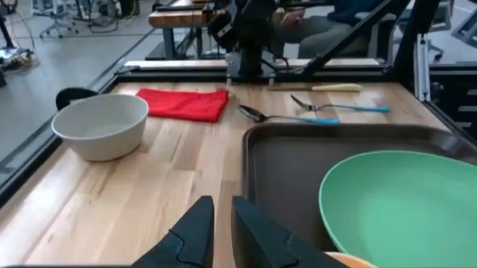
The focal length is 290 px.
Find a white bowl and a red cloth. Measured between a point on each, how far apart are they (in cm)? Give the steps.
White bowl: at (100, 124), depth ~ 58.8 cm
Red cloth: at (182, 105), depth ~ 65.5 cm
Offset across the image ~ 17.3 cm
Depth offset = 65.5 - 58.8 = 6.7 cm
Total distance = sqrt(offset across the image**2 + depth offset**2) = sqrt(17.3**2 + 6.7**2) = 18.6 cm
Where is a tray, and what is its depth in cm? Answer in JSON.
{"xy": [292, 151], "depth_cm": 50.1}
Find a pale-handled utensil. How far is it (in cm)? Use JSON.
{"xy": [251, 113], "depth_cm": 59.8}
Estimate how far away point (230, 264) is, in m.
0.329
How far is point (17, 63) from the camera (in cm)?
397.3
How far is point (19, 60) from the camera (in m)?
3.941
